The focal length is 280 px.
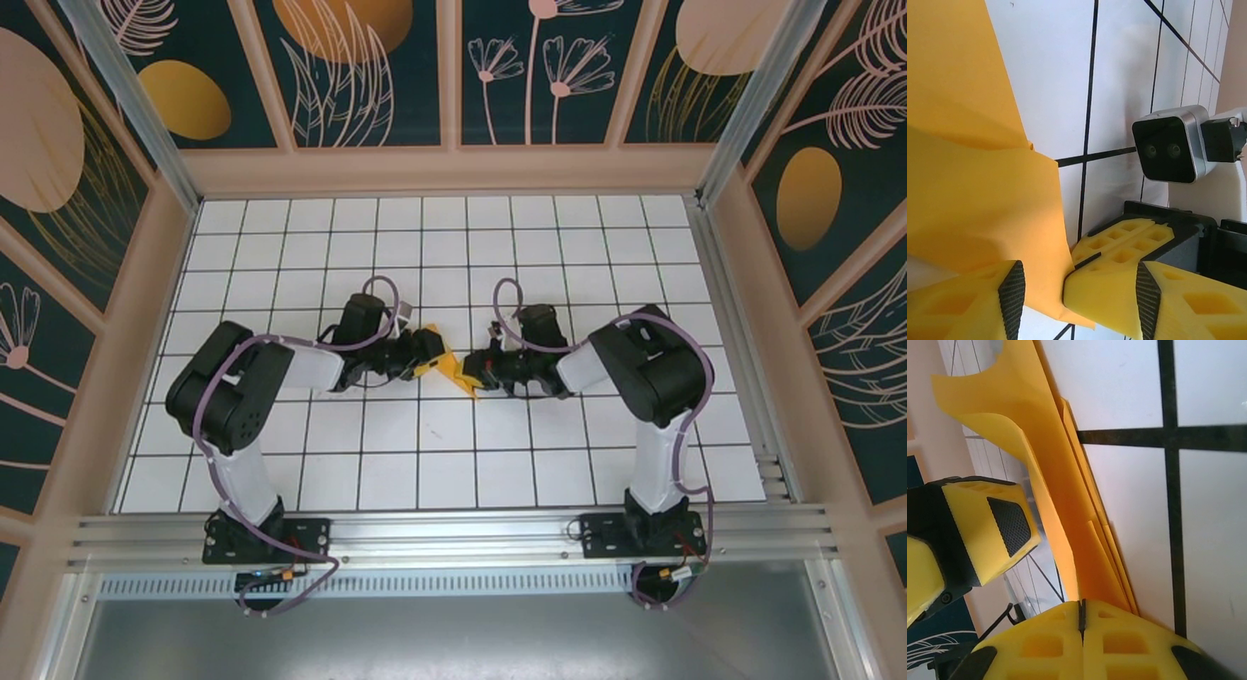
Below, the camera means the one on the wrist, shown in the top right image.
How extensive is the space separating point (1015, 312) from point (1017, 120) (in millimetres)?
64

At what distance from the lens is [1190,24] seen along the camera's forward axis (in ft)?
0.950

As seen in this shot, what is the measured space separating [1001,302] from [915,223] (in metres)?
0.031

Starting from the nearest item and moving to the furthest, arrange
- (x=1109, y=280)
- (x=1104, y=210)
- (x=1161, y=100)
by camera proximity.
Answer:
(x=1109, y=280)
(x=1104, y=210)
(x=1161, y=100)

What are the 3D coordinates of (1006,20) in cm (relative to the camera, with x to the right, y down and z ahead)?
(-2.3, -4.9, 9.2)

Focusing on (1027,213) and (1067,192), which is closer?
(1027,213)

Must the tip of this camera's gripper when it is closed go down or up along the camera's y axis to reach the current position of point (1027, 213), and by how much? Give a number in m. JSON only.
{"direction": "up", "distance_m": 0.018}

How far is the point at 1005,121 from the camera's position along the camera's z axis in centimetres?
9.8

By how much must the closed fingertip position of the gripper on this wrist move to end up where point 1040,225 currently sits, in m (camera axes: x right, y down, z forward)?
(-0.016, -0.012, 0.021)

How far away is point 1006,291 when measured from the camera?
76mm

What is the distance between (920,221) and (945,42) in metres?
0.049

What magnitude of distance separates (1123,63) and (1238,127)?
0.076m

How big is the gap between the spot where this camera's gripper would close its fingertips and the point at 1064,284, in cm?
4.6

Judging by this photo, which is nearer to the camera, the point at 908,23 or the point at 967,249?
the point at 908,23

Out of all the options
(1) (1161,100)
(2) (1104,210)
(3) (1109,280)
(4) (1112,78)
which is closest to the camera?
(3) (1109,280)

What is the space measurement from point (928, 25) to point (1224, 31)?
0.555 m

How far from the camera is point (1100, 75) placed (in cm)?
15.0

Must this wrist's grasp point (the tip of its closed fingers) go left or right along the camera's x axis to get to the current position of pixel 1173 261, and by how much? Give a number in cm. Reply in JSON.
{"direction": "right", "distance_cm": 4.5}

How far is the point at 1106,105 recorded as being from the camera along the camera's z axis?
16.2cm

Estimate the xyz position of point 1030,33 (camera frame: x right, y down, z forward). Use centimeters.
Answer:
(-1.7, -5.0, 10.2)

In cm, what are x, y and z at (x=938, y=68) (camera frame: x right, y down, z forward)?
(-3.7, -2.7, 7.5)

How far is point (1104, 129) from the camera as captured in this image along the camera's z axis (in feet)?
0.537

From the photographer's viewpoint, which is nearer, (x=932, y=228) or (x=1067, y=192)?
(x=932, y=228)

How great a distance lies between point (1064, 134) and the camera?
5.13 inches

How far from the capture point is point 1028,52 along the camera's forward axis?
10.3cm

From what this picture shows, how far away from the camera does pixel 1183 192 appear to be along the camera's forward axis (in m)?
0.193

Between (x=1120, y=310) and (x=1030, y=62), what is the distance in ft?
0.355
